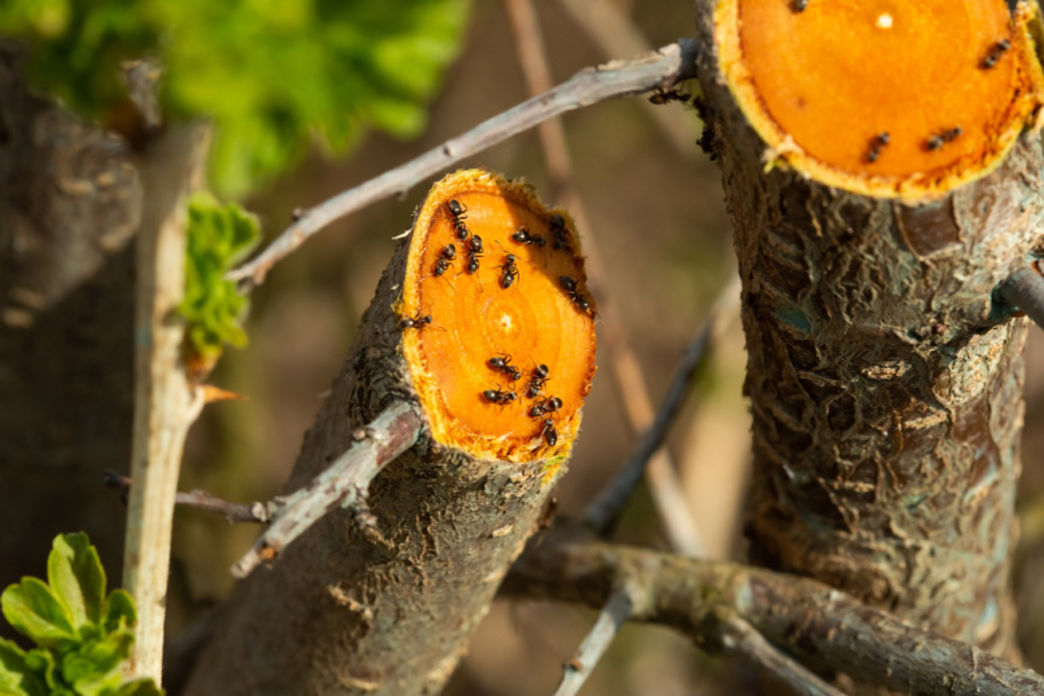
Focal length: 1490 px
**In the real world, how long is the tree branch at pixel (482, 139)? Roughly is fine. Use a full sentence.**
The physical length of the tree branch at pixel (482, 139) comes to roughly 53 millimeters.

**What's the distance from my viewpoint to the bare twig at pixel (159, 387)? Roughly is fine. Use a full sentence.**
The camera depth at the bare twig at pixel (159, 387) is 178 millimeters.

**How far back from the lens is the tree branch at pixel (482, 139)? Roughly is fine. Use a full sentence.**
The z-distance from the camera to the tree branch at pixel (482, 139) is 152 millimeters.

**If I drew a straight line from the tree branch at pixel (482, 139) to the bare twig at pixel (159, 387), how long would it be? Roughly is fine. Use a full sentence.**
The 3D distance between the tree branch at pixel (482, 139) and the bare twig at pixel (159, 387) comes to 54 millimeters.

